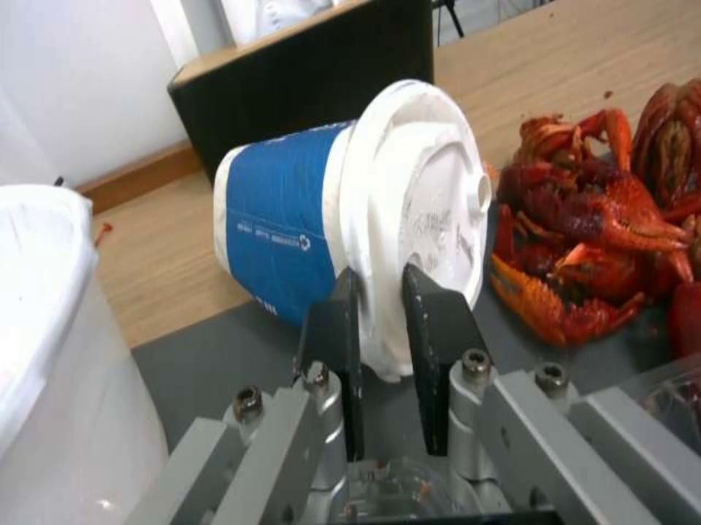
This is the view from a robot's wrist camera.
Q: How far away does the spot at pixel (687, 319) sit from the point where this was shot in centimetres?
A: 12.2
Q: The spot at pixel (472, 291) or the spot at pixel (297, 448), which one's closer?
A: spot at pixel (297, 448)
Q: What's the z-distance of the cup at pixel (293, 212) from the camera in centimetres?
A: 15.7
